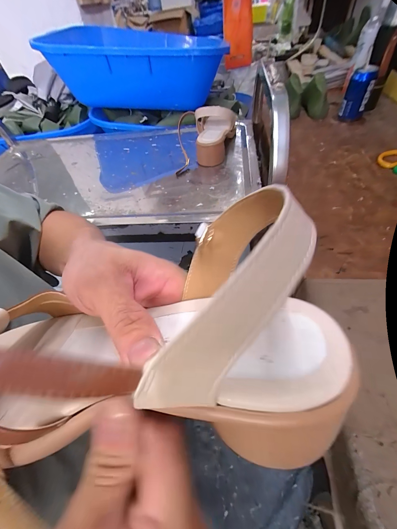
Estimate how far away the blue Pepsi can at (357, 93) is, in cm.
64.7
